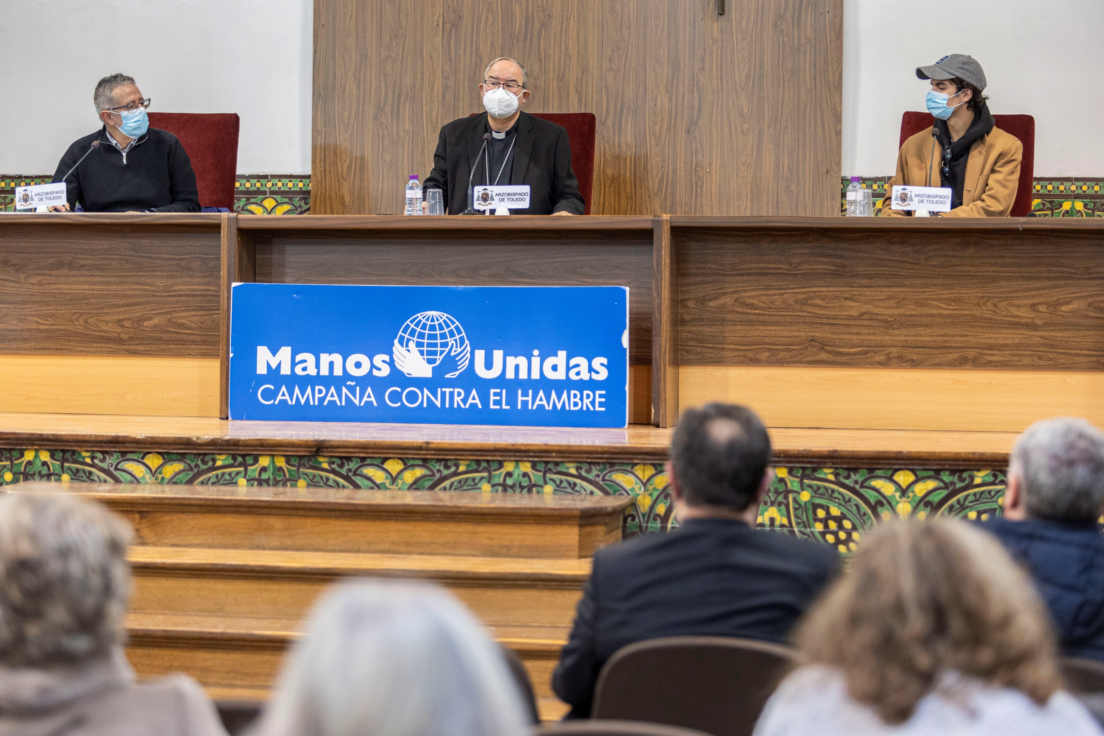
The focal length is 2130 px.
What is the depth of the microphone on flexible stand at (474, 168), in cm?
809.4
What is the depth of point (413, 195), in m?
7.824
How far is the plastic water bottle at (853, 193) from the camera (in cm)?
733.2
